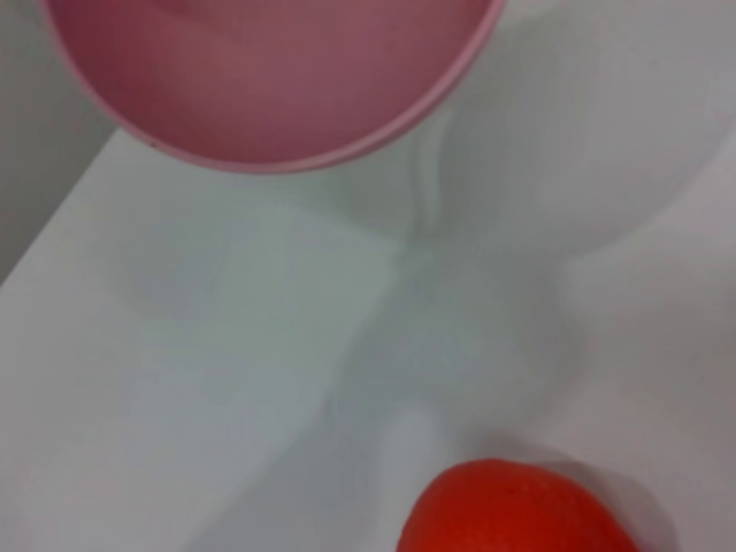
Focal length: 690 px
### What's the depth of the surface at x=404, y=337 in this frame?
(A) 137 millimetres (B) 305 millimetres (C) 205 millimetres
B

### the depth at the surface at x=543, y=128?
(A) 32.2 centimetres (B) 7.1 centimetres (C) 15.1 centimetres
A

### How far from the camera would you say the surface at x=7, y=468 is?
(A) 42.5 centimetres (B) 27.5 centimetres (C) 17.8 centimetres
A

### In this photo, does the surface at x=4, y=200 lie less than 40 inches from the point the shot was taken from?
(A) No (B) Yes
B

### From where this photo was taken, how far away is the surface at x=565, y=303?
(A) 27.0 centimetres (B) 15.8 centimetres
A

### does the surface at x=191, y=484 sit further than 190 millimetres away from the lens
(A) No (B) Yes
B

